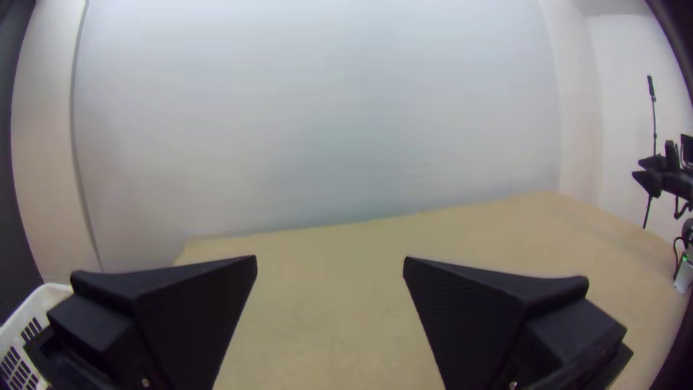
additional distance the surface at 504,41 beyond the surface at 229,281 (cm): 51.8
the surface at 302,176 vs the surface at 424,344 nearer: surface at 424,344
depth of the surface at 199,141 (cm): 51.5
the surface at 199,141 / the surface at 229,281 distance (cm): 53.4
